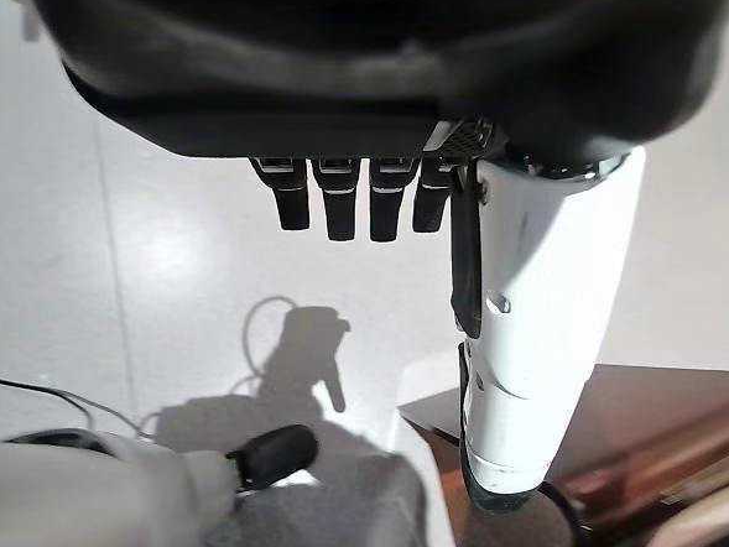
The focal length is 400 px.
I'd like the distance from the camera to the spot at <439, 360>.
I'd say 26.6 in.
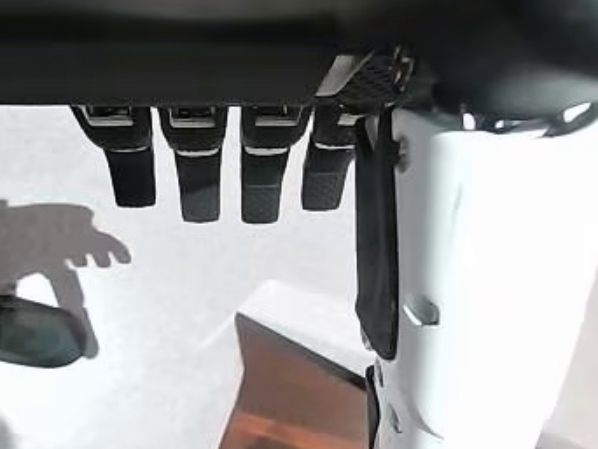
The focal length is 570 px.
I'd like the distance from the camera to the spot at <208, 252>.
I'd say 26.3 in.
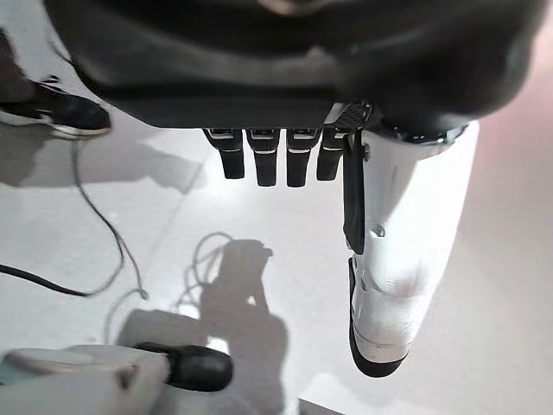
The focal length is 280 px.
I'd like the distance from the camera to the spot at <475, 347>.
I'd say 24.5 in.
